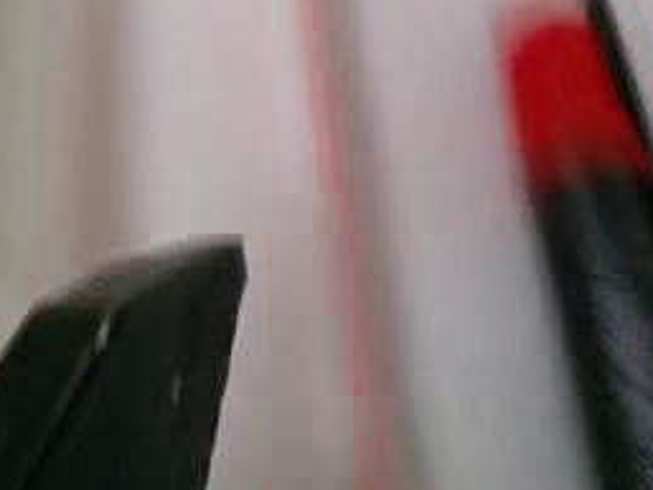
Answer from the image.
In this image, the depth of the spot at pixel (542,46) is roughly 177 millimetres.
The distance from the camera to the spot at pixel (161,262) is 93 millimetres.
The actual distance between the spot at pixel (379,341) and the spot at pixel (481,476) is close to 27 millimetres.
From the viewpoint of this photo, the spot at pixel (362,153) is 180 millimetres away.
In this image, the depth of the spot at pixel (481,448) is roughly 153 millimetres.
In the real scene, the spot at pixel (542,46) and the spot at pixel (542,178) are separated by 27 millimetres, point to point.
